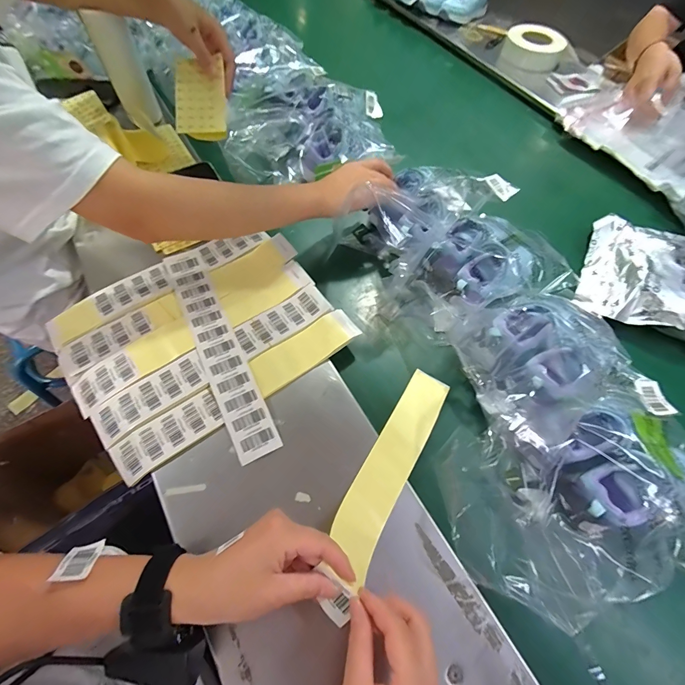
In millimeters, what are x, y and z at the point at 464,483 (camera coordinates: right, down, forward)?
(130, 150, 359)

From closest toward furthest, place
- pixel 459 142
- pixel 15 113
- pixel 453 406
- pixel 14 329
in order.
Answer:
pixel 15 113 < pixel 453 406 < pixel 14 329 < pixel 459 142

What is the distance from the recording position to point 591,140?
0.698 meters

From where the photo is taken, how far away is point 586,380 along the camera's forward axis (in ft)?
1.308

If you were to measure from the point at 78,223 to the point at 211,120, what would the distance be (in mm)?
268

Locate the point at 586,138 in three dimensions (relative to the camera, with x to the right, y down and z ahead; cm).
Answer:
(51.0, -42.6, 70.4)

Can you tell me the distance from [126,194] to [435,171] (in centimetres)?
45.0

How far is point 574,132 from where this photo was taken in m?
0.713

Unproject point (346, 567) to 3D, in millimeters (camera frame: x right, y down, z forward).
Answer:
(3, 197, 295)

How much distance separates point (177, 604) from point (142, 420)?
0.199 m

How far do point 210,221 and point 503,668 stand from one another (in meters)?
0.569

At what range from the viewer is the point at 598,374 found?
0.395 m

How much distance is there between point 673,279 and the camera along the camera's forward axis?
19.41 inches

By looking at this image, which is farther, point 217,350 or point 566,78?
point 566,78

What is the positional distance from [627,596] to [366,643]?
0.941 ft

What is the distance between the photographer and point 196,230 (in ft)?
1.401

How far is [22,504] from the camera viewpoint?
2.605 ft

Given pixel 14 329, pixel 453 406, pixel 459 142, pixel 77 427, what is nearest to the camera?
pixel 453 406

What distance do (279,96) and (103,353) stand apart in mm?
574

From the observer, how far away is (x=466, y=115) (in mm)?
782

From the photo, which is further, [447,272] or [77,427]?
[77,427]

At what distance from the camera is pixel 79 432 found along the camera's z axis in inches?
32.73

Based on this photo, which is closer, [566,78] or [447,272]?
[447,272]
